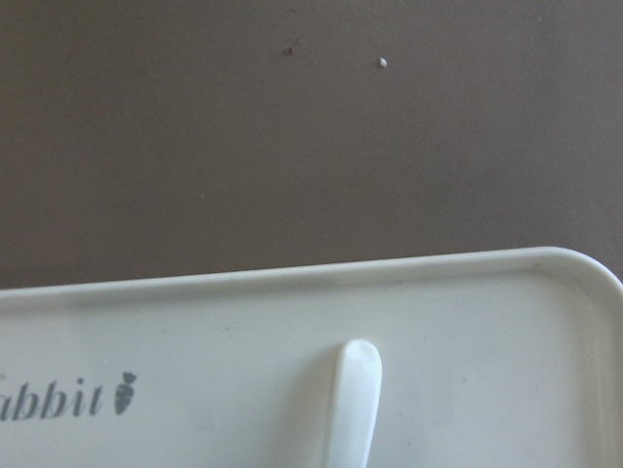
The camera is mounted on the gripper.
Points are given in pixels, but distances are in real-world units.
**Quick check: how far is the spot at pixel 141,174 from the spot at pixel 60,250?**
0.045 meters

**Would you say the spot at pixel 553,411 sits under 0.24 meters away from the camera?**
yes

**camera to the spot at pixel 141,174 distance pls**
0.180 meters

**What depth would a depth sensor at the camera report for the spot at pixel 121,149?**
0.180 meters

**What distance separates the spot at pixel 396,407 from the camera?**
0.176 meters

